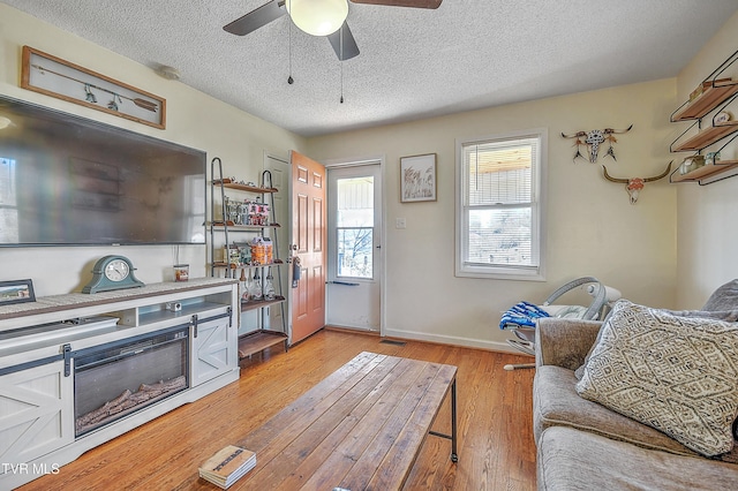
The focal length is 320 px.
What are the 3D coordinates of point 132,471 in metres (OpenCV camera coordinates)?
(-1.17, 1.12, 1.57)

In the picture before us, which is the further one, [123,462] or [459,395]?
[459,395]

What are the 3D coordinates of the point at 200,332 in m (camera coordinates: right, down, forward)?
(-1.24, 0.64, 2.33)

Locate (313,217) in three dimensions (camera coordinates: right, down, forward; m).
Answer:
(-0.66, -0.33, 3.75)

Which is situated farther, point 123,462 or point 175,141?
point 175,141

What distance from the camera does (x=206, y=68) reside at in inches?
97.9

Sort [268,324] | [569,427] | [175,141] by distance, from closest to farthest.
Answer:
1. [569,427]
2. [175,141]
3. [268,324]

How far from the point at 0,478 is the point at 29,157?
5.22ft

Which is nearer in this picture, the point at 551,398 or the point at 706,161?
the point at 551,398

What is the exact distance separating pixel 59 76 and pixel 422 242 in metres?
3.17

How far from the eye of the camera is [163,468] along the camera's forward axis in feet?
5.26

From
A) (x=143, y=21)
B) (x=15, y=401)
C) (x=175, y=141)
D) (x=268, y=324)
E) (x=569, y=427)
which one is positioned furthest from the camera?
(x=268, y=324)

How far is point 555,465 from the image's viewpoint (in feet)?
3.24

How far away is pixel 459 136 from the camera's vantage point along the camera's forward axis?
339 centimetres

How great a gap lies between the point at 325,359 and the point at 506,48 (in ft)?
9.68

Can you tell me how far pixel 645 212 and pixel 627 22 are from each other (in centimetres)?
155

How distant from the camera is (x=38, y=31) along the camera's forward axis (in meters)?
1.91

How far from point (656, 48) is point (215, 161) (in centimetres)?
359

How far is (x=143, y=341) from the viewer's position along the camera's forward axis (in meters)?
2.00

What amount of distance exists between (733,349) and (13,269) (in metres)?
3.34

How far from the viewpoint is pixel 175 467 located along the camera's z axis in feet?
5.29

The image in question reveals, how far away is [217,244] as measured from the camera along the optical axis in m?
3.01

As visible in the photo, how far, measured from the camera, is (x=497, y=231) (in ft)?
10.7
